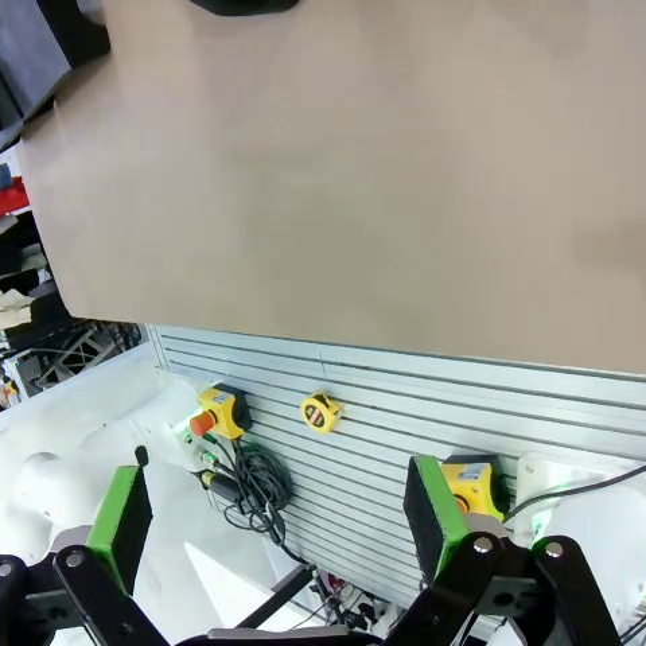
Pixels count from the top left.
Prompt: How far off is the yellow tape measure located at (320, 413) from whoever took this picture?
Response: 0.71 metres

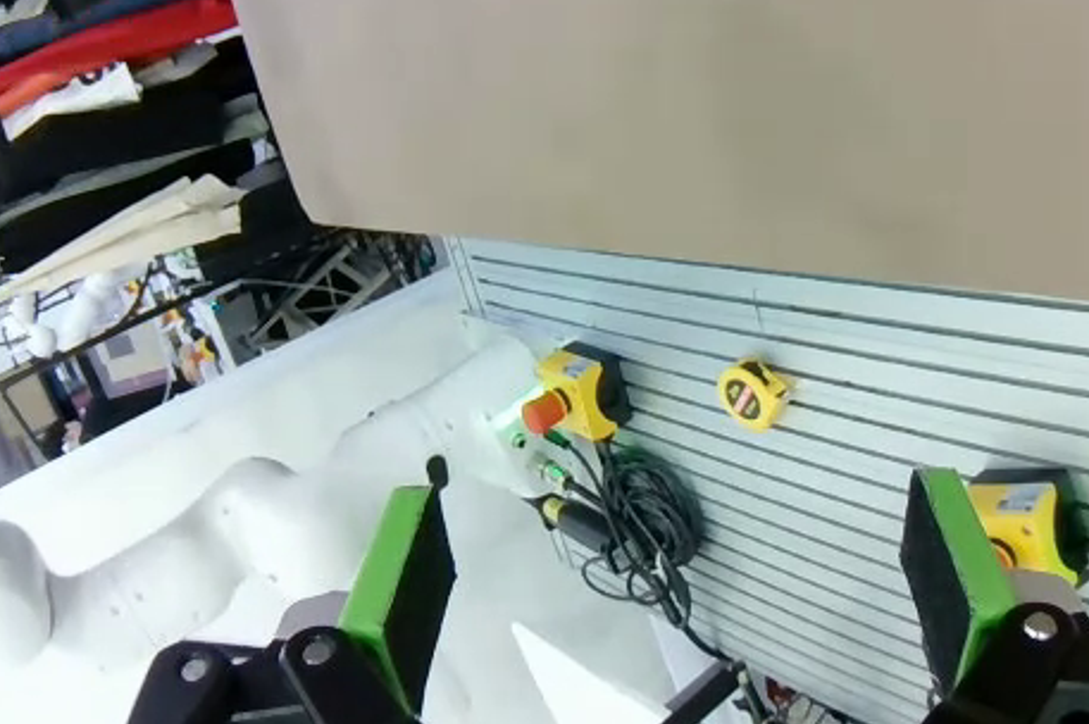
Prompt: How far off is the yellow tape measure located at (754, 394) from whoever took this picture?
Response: 0.71 metres

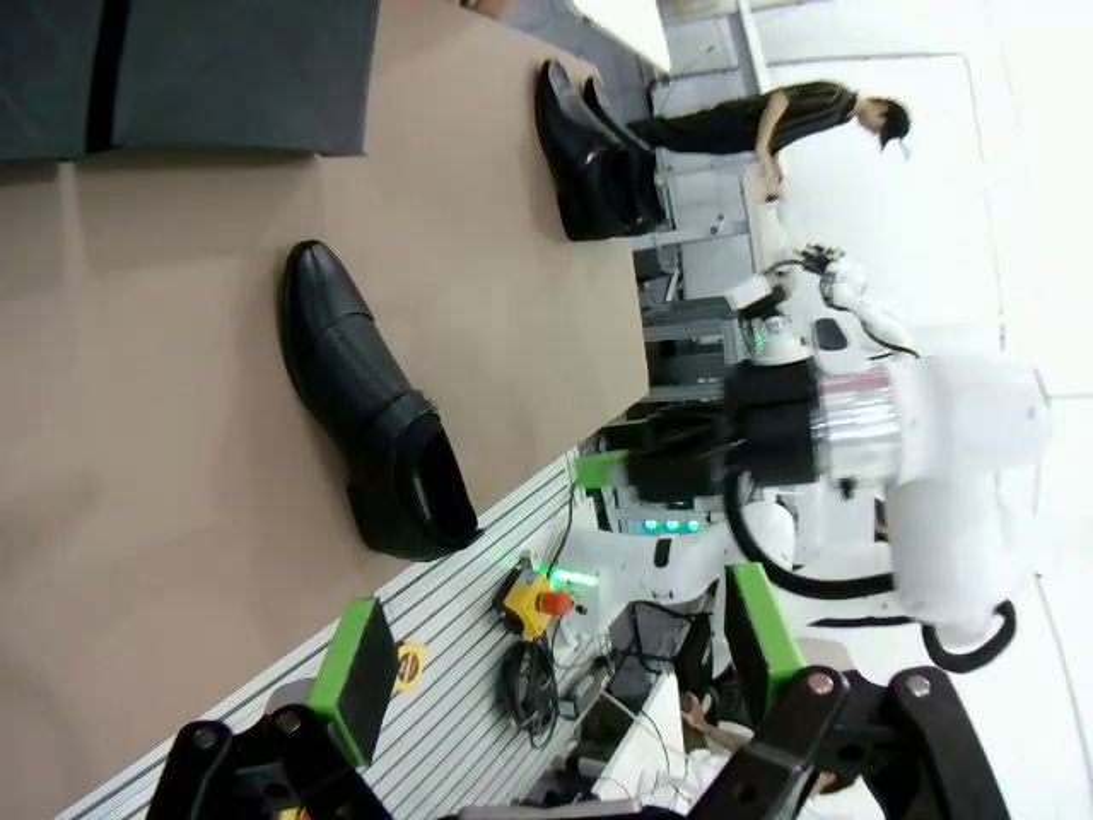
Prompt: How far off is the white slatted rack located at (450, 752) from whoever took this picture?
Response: 0.81 metres

